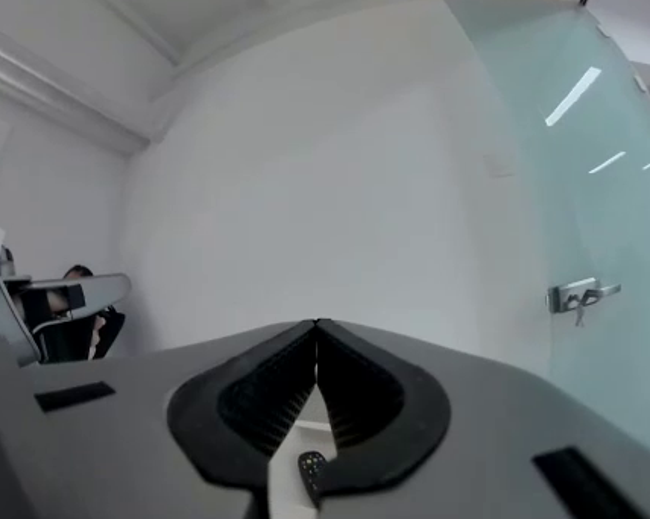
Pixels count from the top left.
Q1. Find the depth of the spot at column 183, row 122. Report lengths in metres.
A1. About 1.131 metres.

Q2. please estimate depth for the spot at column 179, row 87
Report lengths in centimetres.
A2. About 119.1 centimetres.

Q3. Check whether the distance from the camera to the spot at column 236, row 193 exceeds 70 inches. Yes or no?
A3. No.

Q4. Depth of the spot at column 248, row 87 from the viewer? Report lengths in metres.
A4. About 0.975 metres.

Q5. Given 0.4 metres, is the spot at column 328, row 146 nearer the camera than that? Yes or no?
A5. No.

